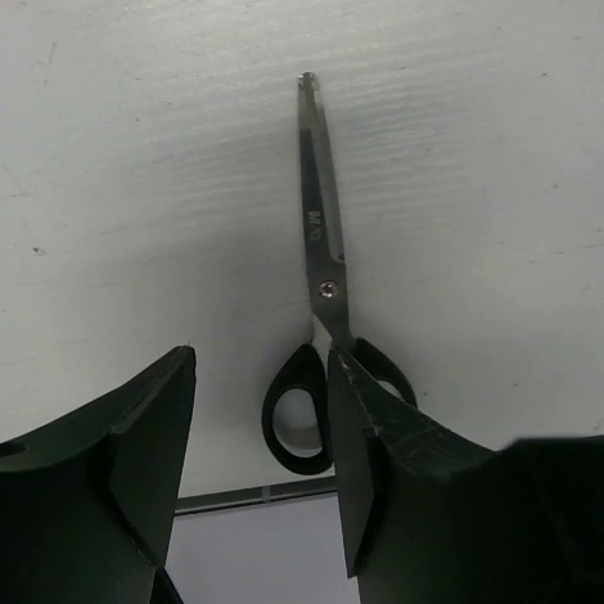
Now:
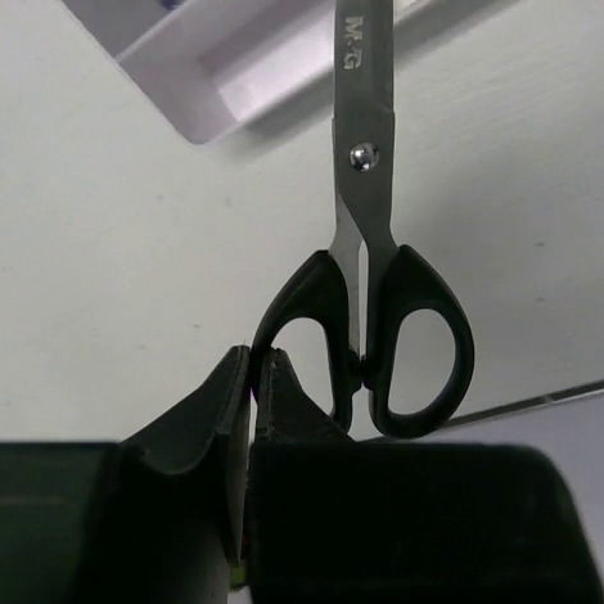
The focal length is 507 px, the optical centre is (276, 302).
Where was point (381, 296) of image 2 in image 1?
moved
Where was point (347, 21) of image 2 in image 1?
moved
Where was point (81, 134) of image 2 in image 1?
out of view
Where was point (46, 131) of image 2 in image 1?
out of view
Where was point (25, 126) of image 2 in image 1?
out of view
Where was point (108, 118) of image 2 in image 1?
out of view
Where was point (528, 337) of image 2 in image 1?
out of view
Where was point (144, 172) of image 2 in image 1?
out of view
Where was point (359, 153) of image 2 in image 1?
moved
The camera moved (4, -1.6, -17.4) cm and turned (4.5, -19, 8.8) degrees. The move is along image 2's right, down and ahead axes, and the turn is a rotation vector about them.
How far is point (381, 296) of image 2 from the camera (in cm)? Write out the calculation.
In image 1: it moved, so can't triangulate
Estimated depth ≈ 13.5 cm
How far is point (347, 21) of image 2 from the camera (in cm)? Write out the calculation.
In image 1: it moved, so can't triangulate
Estimated depth ≈ 10.6 cm
